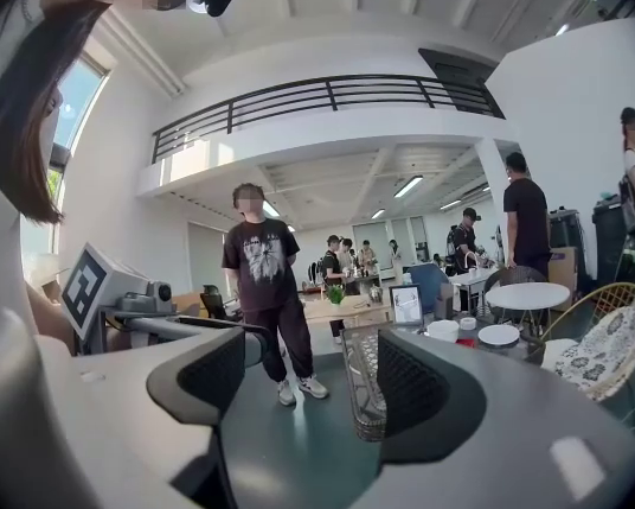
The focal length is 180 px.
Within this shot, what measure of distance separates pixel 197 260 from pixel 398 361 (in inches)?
176.40

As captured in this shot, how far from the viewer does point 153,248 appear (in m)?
2.367

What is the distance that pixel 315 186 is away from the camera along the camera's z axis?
3638 millimetres

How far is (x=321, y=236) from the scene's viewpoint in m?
4.910

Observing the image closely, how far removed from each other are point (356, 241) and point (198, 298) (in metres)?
4.104

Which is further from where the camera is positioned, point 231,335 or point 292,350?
point 292,350

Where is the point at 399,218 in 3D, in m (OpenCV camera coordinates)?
(2.435, -1.031, 4.956)

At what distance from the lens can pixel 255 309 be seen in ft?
3.628

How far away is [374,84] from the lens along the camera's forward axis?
6.498ft

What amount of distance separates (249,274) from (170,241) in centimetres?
287.3

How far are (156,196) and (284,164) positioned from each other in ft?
7.753

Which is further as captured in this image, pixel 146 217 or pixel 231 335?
pixel 146 217

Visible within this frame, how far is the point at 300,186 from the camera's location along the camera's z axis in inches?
128.47

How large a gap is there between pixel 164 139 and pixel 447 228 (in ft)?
24.239

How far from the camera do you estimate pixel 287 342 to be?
1176 millimetres

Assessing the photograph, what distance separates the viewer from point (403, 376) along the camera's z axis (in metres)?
0.066

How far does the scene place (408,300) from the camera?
32.12 inches

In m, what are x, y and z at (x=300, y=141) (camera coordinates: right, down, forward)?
(-0.198, -1.326, 1.875)

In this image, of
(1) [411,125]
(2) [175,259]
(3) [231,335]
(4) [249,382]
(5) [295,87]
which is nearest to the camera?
(3) [231,335]

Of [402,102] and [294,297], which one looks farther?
[402,102]

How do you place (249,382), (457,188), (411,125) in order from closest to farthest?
1. (249,382)
2. (411,125)
3. (457,188)

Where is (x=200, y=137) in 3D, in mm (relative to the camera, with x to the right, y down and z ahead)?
(-1801, -1799, 2129)

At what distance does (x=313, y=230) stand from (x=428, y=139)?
3524 mm
